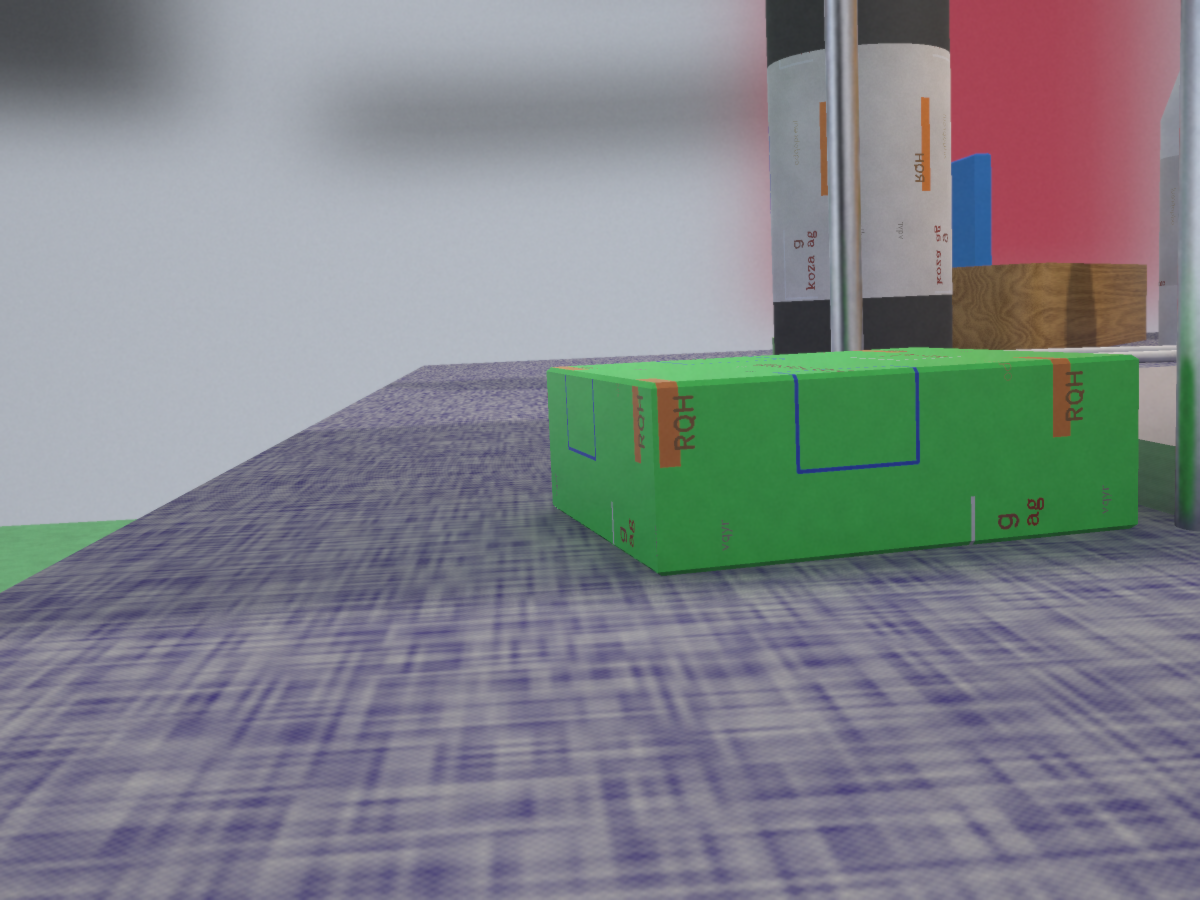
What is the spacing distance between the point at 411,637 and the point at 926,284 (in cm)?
46.8

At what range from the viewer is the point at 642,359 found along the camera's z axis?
0.956 meters

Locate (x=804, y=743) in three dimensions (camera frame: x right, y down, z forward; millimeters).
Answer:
(18, 26, 107)

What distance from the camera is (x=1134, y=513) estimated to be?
195 mm

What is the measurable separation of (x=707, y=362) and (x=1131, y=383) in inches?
2.93

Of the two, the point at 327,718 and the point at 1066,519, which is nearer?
the point at 327,718

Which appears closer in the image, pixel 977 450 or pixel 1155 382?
pixel 977 450

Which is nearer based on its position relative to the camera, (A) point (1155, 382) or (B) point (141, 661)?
(B) point (141, 661)

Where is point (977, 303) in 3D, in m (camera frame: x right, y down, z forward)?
(0.231, -0.090, 0.738)

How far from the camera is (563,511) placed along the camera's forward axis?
233 millimetres

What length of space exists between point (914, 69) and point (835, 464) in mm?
429

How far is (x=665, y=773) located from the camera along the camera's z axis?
0.333ft

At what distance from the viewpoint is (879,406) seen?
7.15 inches

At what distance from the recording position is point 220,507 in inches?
10.35

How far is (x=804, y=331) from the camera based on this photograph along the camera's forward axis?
581 millimetres

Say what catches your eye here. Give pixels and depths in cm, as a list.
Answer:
- box (843,452): 18.1 cm

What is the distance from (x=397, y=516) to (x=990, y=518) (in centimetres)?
11.4

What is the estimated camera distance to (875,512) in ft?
0.601
